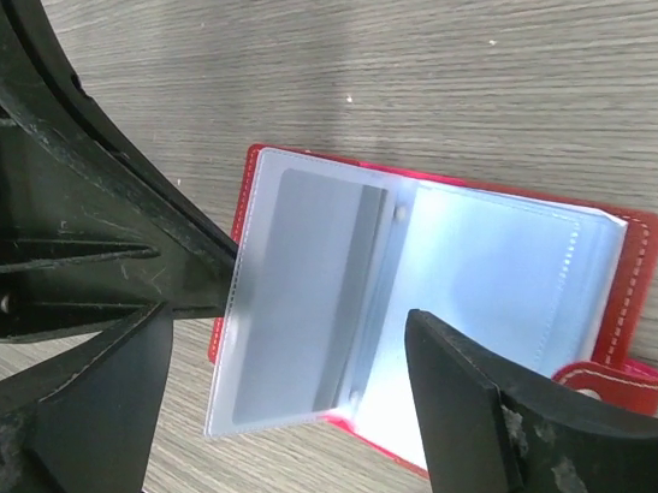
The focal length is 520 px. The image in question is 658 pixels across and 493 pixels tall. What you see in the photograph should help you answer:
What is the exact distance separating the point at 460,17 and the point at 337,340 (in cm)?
12.2

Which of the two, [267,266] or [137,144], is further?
[137,144]

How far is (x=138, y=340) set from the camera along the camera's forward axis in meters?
0.116

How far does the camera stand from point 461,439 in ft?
0.330

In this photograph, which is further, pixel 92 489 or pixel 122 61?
pixel 122 61

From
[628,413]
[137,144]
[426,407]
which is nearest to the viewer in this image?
[628,413]

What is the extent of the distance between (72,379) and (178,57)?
8.60 inches

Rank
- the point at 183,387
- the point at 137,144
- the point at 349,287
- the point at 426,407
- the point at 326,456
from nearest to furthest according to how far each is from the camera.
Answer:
the point at 426,407
the point at 349,287
the point at 326,456
the point at 183,387
the point at 137,144

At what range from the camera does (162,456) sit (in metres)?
0.270

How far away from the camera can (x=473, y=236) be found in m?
0.173

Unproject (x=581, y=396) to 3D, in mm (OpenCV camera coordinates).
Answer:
(41, 25, 87)

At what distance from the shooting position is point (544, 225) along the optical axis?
16.1 cm

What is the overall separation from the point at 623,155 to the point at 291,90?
129mm

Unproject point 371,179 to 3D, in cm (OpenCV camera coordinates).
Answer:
(1.4, -2.3, 18.3)

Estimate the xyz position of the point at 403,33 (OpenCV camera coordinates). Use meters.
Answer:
(0.027, -0.079, 0.198)

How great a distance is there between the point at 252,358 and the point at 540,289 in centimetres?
9.1

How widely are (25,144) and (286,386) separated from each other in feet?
0.356

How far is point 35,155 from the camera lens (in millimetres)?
129

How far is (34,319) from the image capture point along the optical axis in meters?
0.144

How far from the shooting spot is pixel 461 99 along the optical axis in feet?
0.609

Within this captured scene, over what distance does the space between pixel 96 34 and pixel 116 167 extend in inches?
8.61

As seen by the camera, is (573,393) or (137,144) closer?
(573,393)

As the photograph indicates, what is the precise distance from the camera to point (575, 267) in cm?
15.6
